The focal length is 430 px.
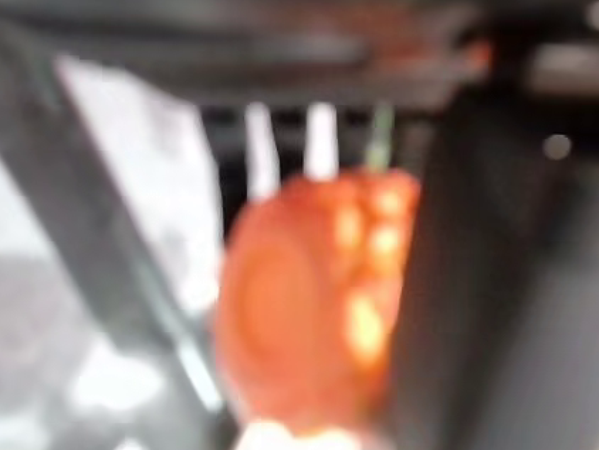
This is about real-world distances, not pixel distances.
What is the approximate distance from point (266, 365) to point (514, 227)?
0.079 m

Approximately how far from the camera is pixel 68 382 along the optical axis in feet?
0.944

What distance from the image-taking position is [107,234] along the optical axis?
32.0 cm

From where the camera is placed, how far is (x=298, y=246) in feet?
0.397

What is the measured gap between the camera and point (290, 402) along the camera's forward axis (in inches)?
3.99

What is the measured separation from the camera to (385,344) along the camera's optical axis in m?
0.088

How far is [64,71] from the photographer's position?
319 mm

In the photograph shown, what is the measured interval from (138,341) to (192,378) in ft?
0.187

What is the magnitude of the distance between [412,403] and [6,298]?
0.279m

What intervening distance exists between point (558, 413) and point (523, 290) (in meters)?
0.021

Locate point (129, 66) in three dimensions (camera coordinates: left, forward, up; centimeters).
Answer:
(2.5, 6.6, 2.3)

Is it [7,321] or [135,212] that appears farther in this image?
[135,212]

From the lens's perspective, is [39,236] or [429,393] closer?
[429,393]

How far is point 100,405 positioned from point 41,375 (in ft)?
0.145

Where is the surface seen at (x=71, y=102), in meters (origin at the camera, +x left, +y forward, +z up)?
(0.157, 0.311, 0.084)

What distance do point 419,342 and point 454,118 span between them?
1.36 inches

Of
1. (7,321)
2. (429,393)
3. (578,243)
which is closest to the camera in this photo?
(578,243)

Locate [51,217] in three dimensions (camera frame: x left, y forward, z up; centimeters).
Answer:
(16.3, 29.7, 0.4)

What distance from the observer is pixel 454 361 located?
6.0 centimetres

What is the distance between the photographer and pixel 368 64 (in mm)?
63

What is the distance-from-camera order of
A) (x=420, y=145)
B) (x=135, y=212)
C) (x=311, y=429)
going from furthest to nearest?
(x=135, y=212) → (x=420, y=145) → (x=311, y=429)

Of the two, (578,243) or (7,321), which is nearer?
(578,243)

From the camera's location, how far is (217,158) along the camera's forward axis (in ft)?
0.434
